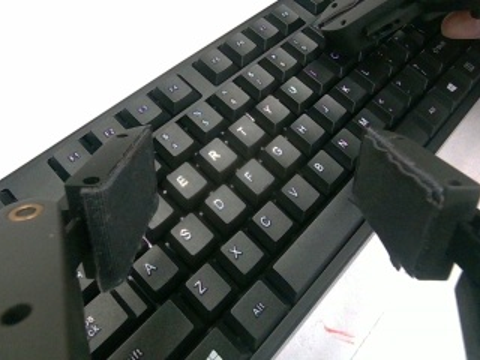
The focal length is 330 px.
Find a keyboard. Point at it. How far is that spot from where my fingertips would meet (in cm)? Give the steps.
Where the fingertips would meet: pixel (248, 165), depth ~ 10.8 cm
Keyboard: pixel (258, 111), depth ~ 15.9 cm
Ahead = object depth - fingertip depth = 15.9 - 10.8 = 5.1 cm
Right of the fingertips ~ 0.7 cm
Down from the fingertips ~ -2.9 cm
Total distance = sqrt(ahead**2 + right**2 + down**2) = sqrt(5.1**2 + 0.7**2 + (-2.9)**2) = 5.9 cm
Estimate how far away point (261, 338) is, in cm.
12.1
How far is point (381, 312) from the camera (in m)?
0.145
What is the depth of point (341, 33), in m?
0.168
